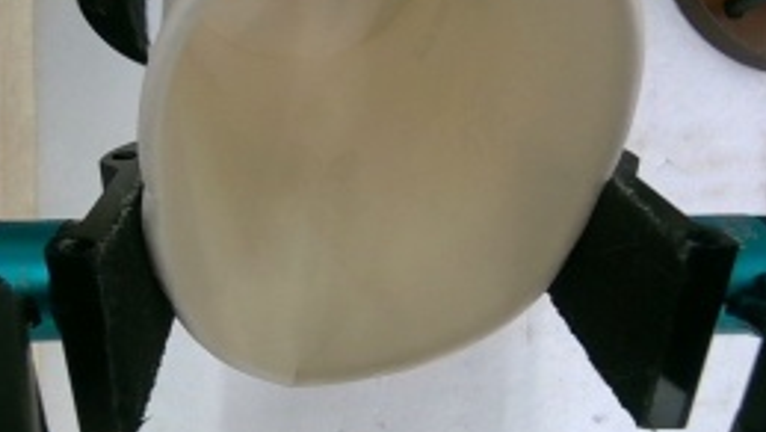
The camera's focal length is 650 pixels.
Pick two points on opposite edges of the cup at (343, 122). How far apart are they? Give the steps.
True span ≈ 6.3 cm
Opposite edges: (140, 122), (628, 122)
Apparent span = 628 - 140 = 488 px
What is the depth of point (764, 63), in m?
0.23
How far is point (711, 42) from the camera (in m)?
0.23
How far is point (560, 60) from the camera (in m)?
0.09
